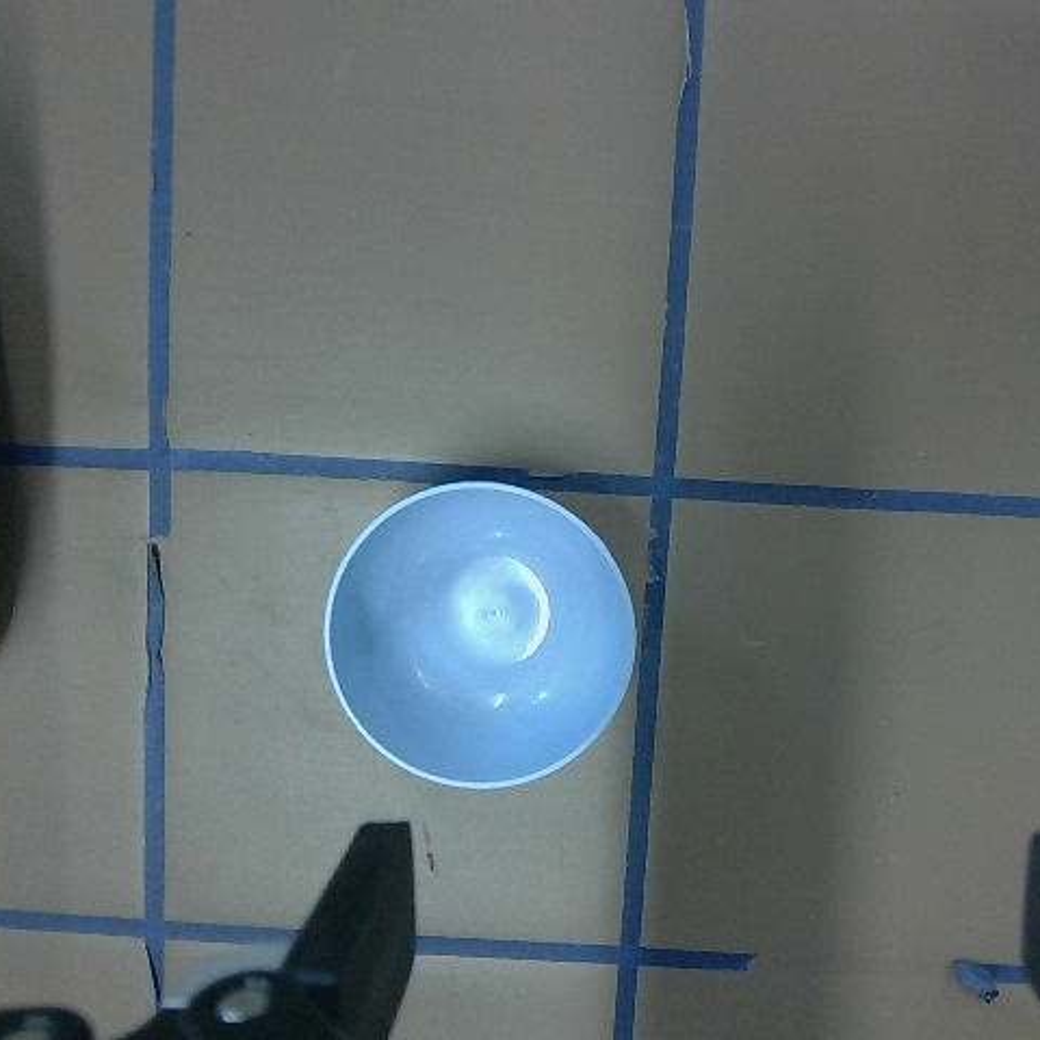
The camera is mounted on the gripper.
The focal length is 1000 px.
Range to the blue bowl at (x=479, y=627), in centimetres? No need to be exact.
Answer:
Roughly 49 centimetres.
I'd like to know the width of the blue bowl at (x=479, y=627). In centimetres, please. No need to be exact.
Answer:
Roughly 14 centimetres.
